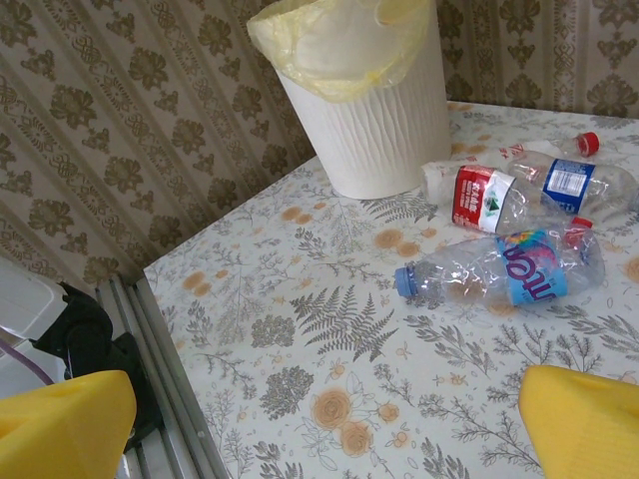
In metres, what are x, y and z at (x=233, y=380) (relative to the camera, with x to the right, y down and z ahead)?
(-0.105, 0.166, 0.455)

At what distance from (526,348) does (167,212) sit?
680 millimetres

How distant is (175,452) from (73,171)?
1.695ft

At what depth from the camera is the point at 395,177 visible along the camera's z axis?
601 mm

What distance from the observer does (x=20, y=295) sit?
1.265 ft

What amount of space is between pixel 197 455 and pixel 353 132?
44.2 centimetres

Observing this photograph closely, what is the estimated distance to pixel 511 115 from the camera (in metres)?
0.692

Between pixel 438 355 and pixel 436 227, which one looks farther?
pixel 436 227

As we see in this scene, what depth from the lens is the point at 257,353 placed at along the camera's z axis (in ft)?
1.555

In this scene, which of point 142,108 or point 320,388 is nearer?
point 320,388

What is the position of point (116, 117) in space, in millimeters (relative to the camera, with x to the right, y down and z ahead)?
(-364, -216, 683)

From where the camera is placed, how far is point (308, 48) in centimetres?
46.7

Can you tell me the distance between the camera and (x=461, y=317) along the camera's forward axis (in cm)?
41.0

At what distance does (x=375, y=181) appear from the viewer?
0.611m

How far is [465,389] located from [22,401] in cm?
35.0

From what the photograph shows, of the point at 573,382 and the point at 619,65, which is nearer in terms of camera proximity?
the point at 573,382

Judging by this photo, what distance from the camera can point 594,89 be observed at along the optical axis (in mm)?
594
